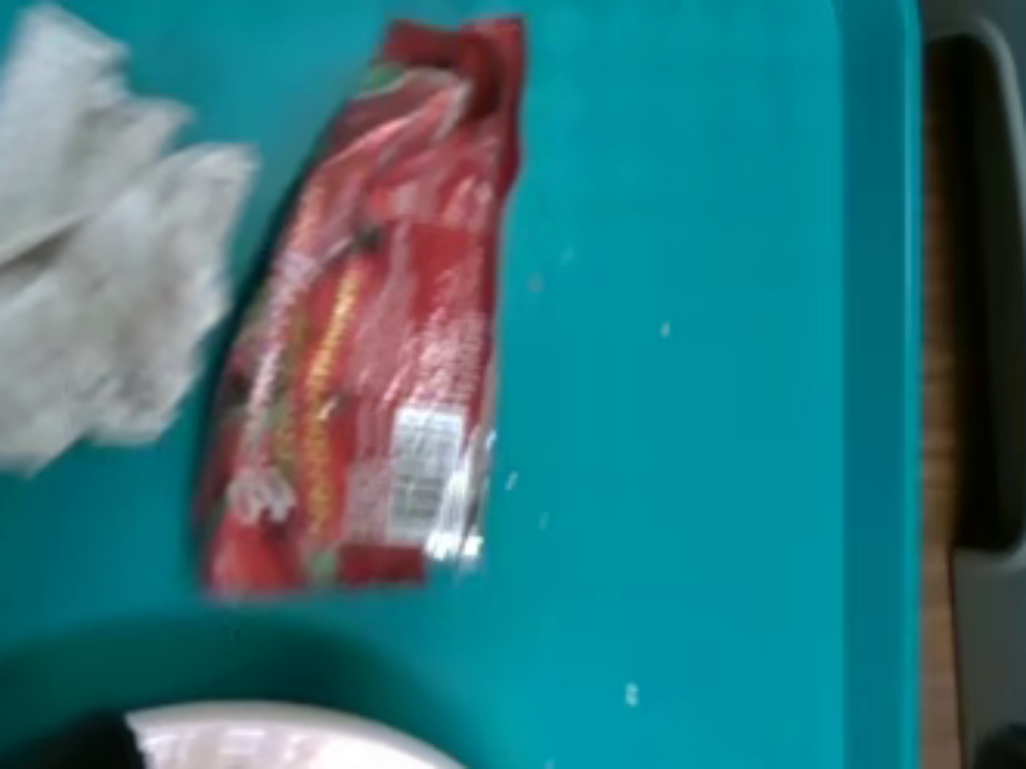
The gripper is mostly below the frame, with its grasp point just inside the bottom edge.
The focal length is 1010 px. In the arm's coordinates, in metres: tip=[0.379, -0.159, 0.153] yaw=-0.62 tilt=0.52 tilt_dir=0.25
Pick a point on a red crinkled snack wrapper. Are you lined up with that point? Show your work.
Red crinkled snack wrapper: at (348, 454)
Where the gripper would land: (344, 521)
Offset right in the image ~ 0.002 m
Offset up in the image ~ 0.015 m
Image right, in the arm's axes = (cos(yaw), sin(yaw)) = (cos(-0.62), sin(-0.62)) = (0.814, -0.581)
Image up, in the arm's axes = (-sin(yaw), cos(yaw)) = (0.581, 0.814)
Move = offset right * image right + offset up * image up = 0.002 * (0.814, -0.581) + 0.015 * (0.581, 0.814) = (0.010, 0.011) m
Goal = tip + move = (0.379, -0.159) + (0.010, 0.011) = (0.389, -0.148) m
Length of the move = sqrt(0.010**2 + 0.011**2) = 0.015 m
Lined up (within 0.02 m)? 0.015 < 0.02, so yes
